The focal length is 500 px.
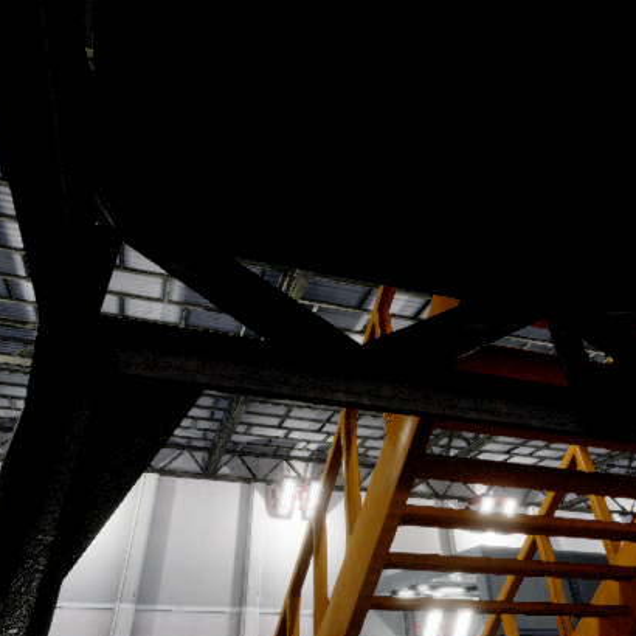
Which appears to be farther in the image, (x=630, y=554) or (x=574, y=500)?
(x=574, y=500)

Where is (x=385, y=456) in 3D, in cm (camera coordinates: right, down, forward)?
(40, 81, 305)

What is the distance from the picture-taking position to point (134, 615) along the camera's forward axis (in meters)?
16.1

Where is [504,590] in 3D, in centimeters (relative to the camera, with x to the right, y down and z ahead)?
(179, 257, 506)

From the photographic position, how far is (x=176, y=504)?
59.1 feet

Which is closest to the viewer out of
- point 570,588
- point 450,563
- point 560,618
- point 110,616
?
point 450,563

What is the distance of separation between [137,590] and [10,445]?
58.2ft

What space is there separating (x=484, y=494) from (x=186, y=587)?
38.1 ft

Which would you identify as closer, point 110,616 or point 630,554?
point 630,554

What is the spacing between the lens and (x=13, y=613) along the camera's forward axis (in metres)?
1.11

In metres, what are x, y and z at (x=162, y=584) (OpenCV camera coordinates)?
(-5.04, 8.44, 16.72)

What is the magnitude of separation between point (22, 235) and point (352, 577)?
2.96m

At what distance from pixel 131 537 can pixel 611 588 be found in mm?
16264

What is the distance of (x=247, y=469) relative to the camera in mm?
19461

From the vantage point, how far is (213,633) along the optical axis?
16491mm

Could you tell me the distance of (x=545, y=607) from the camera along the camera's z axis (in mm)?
3596

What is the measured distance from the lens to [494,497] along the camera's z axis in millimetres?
20625

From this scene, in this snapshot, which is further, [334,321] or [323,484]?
[334,321]

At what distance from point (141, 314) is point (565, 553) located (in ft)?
34.5

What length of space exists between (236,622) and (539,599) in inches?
413

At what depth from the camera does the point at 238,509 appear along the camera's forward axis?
18.6 meters

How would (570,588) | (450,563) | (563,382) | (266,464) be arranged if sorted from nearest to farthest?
1. (563,382)
2. (450,563)
3. (570,588)
4. (266,464)

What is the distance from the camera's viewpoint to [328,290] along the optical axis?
11.0 metres
